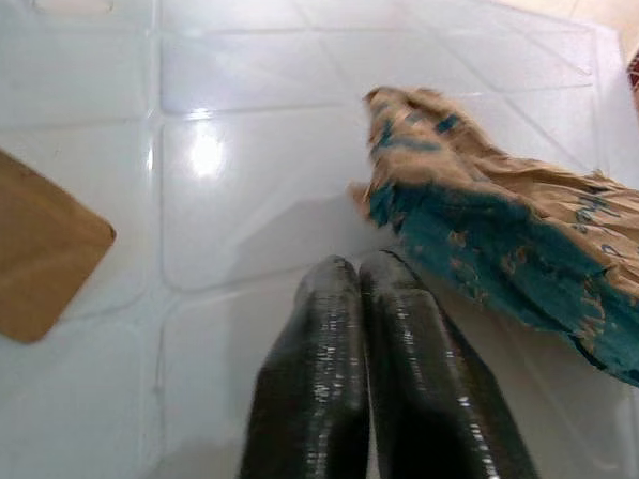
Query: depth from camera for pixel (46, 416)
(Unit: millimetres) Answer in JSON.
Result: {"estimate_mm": 94}
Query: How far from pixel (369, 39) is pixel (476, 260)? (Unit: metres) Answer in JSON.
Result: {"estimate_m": 0.258}
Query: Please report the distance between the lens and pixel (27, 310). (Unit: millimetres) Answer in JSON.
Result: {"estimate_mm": 111}
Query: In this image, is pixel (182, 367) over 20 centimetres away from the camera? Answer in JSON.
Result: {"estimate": false}
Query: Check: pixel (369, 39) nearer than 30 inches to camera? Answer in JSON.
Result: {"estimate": true}
